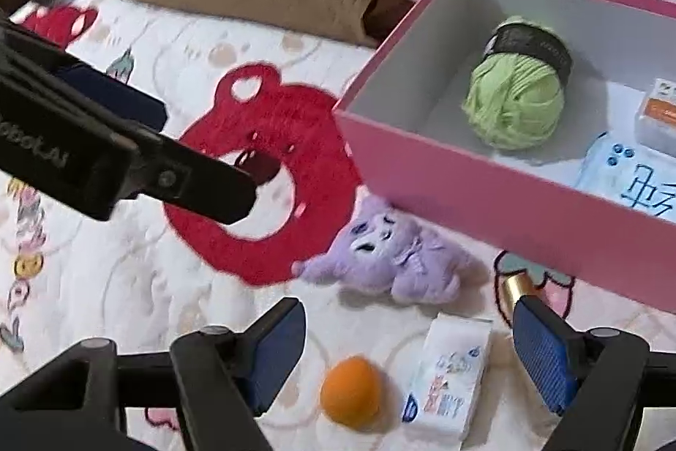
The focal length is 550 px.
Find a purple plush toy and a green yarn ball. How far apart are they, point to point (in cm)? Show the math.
Purple plush toy: at (382, 252), depth ~ 38.4 cm
Green yarn ball: at (513, 106), depth ~ 41.1 cm
Offset across the image ~ 14.6 cm
Depth offset = 41.1 - 38.4 = 2.7 cm
Total distance = sqrt(offset across the image**2 + depth offset**2) = sqrt(14.6**2 + 2.7**2) = 14.8 cm
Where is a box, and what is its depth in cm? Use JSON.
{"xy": [419, 156], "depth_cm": 35.8}
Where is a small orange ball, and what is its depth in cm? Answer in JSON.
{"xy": [350, 394], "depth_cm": 33.2}
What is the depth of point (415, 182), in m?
0.392
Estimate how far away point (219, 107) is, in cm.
56.0
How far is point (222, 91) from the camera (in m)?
0.574
